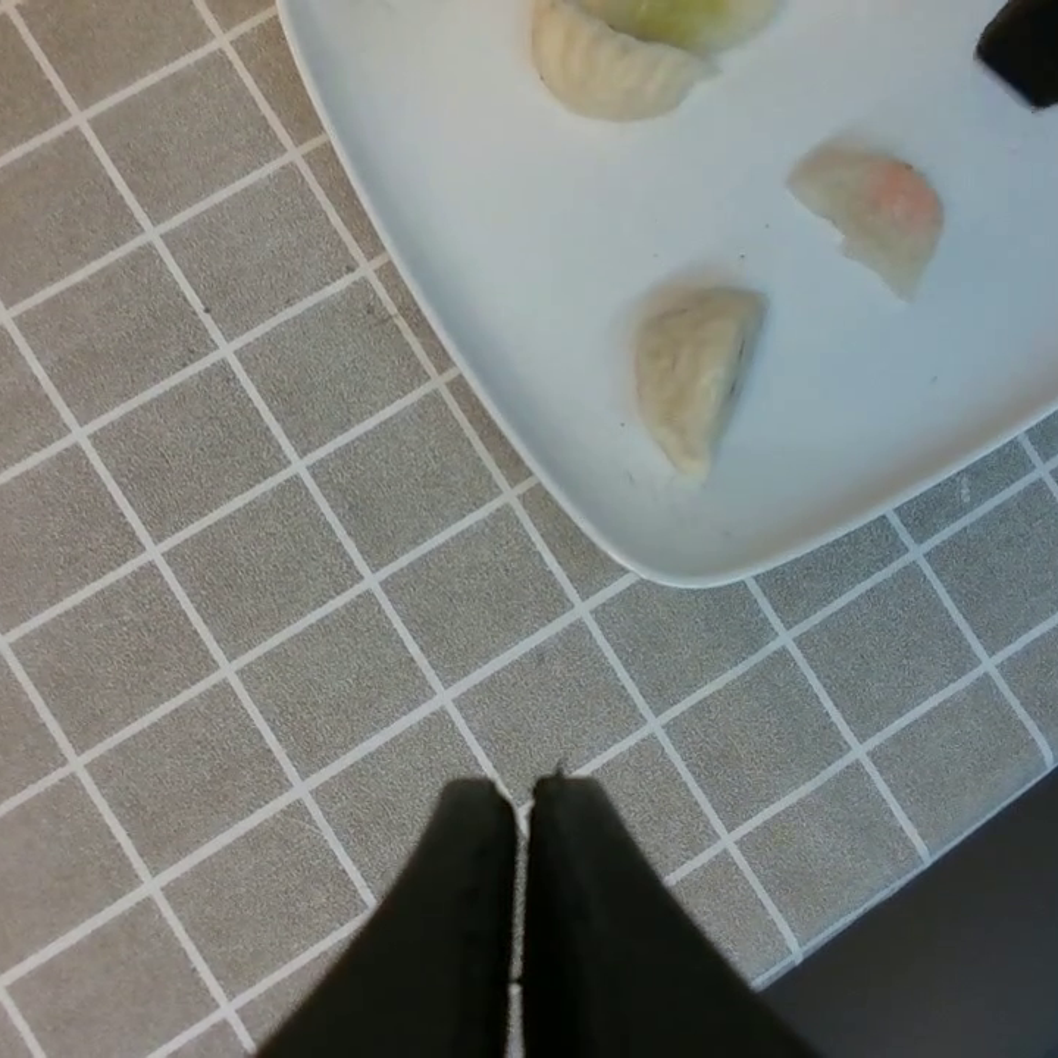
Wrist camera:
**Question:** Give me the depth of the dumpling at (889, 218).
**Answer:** 0.399m

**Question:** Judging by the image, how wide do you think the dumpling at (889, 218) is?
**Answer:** 0.031m

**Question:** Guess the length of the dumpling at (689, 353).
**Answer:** 0.048m

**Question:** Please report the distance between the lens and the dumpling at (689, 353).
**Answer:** 0.372m

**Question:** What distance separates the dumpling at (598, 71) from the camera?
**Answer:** 0.377m

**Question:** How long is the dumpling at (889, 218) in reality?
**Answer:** 0.048m

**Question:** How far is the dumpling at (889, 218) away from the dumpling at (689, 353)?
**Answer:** 0.082m

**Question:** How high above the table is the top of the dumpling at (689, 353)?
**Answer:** 0.030m

